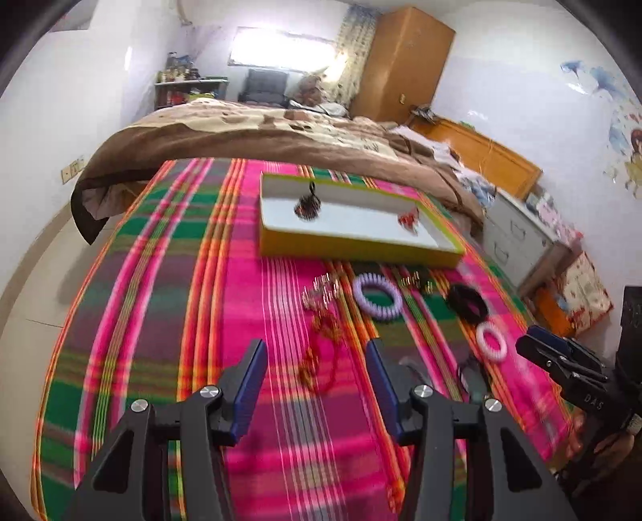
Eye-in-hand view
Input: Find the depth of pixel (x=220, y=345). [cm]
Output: 16.3 cm.
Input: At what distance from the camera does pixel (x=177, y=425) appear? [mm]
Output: 61 mm.
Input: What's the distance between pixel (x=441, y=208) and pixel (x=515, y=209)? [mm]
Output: 708 mm.
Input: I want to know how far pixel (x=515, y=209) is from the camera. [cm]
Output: 82.7 cm.
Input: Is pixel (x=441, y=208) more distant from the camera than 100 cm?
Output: No.
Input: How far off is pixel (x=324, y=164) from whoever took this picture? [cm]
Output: 75.7 cm.
